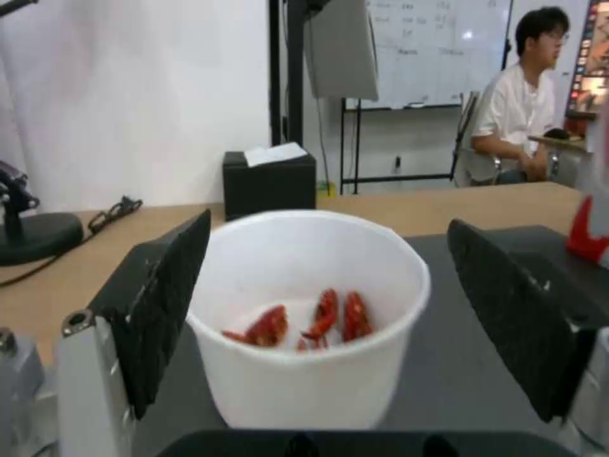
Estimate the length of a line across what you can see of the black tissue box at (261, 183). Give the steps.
True size ≈ 19.9 cm
Opposite edges: (223, 186), (315, 181)
Size in pixels = sqrt((315 - 223)^2 + (186 - 181)^2) = 92 px
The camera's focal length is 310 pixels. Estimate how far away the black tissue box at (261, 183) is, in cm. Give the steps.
Distance = focal length * true size / size in pixels = 310 * 19.9 / 92 = 67.1 cm
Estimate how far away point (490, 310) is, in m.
0.10
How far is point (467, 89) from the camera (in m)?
3.00
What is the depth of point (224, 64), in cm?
71.3
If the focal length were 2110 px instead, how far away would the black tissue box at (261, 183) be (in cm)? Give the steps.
Distance = focal length * true size / size in pixels = 2110 * 19.9 / 92 = 456.4 cm
